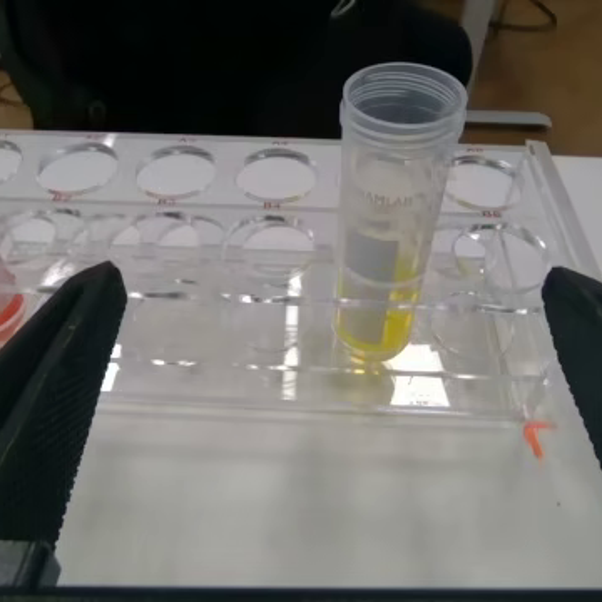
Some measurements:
is the yellow tube over 10 mm wide -> yes
